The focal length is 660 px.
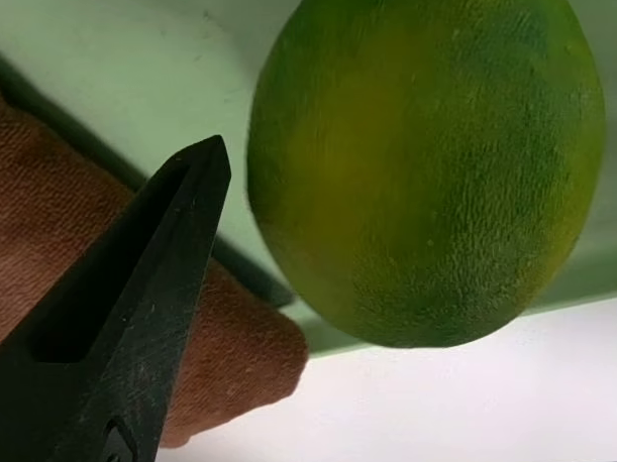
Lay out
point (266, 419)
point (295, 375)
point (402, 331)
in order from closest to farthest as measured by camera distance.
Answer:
point (402, 331) → point (295, 375) → point (266, 419)

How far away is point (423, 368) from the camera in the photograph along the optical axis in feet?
0.83

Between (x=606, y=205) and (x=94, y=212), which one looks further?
(x=94, y=212)

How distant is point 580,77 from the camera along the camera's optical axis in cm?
8.8

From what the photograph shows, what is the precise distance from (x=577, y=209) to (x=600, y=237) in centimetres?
8.2

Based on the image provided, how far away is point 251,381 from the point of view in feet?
0.67

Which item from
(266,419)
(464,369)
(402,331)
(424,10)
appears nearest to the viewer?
(424,10)

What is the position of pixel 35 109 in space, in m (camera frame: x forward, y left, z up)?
(0.196, 0.074, 0.034)

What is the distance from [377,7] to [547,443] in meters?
0.24

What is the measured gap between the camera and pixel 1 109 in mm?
170

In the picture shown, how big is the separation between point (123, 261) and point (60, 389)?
2.3 cm

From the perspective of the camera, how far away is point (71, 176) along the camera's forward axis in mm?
178

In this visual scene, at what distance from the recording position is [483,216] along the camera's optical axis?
0.09 meters

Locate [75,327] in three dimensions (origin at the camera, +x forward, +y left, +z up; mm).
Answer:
(86, 27, -11)

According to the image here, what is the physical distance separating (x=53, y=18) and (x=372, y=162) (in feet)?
0.37

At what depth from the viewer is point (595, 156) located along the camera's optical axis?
96mm

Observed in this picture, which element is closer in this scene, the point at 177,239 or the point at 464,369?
the point at 177,239

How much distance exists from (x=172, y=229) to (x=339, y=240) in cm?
2.3

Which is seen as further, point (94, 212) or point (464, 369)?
point (464, 369)

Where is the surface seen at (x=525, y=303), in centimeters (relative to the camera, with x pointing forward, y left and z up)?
(10.6, -3.6, -1.2)

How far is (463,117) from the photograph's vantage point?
0.09 metres

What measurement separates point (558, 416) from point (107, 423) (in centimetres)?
22.1

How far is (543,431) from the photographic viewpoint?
0.27 metres
